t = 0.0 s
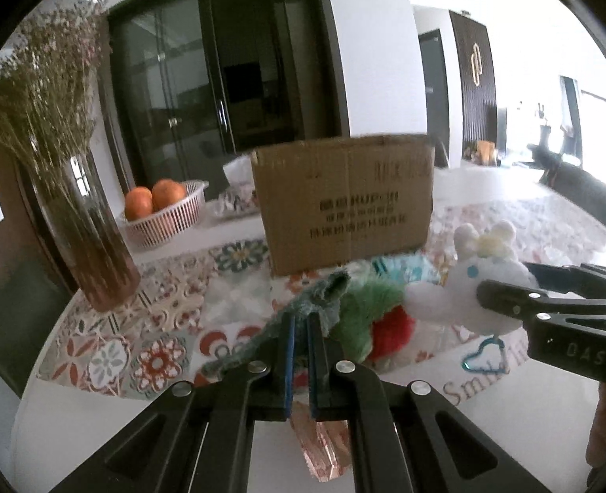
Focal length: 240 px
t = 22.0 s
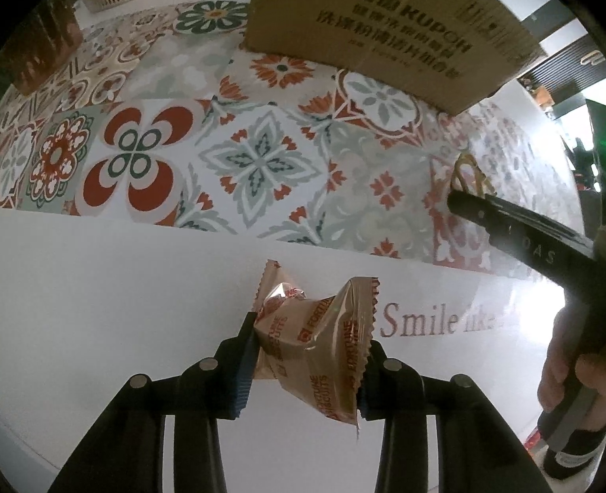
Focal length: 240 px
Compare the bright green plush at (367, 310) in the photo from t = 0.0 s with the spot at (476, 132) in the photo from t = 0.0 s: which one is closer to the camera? bright green plush at (367, 310) in the photo from t = 0.0 s
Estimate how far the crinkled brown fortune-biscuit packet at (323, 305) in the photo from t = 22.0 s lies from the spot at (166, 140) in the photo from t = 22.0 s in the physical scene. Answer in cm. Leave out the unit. 14.8
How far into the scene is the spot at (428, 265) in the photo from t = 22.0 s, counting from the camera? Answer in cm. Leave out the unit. 17.1
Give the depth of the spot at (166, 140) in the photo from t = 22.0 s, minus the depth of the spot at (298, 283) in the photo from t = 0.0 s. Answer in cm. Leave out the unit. -17.3
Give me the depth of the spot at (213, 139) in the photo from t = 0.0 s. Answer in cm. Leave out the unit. 140.3
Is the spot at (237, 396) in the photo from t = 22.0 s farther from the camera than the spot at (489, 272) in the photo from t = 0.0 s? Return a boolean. False
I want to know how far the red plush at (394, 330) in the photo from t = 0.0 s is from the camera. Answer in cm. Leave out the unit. 18.4
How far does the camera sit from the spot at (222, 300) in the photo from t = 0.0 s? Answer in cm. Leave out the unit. 30.2
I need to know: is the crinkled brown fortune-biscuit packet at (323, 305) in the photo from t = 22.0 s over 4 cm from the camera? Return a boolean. True
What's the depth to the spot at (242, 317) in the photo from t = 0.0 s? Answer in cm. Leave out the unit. 27.2
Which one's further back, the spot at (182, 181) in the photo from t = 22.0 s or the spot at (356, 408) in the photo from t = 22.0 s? spot at (182, 181) in the photo from t = 22.0 s
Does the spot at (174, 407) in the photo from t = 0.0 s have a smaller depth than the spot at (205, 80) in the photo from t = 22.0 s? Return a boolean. True
